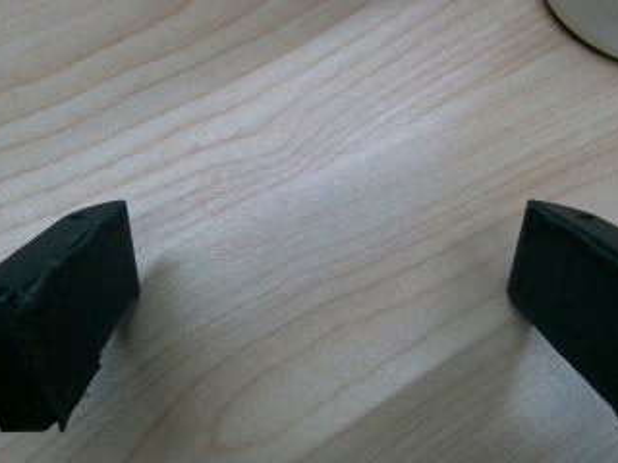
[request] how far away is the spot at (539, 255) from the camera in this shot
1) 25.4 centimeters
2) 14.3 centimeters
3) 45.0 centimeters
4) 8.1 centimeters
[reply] 4
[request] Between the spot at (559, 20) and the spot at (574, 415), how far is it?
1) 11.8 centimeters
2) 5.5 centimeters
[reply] 1
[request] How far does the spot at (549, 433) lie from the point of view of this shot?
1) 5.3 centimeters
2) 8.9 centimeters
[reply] 2
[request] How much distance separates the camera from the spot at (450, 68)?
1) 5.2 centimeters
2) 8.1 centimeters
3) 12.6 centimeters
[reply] 3
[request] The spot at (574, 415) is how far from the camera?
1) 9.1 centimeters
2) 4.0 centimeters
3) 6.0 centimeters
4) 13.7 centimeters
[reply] 1
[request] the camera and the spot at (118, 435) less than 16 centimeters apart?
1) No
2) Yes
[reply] 2
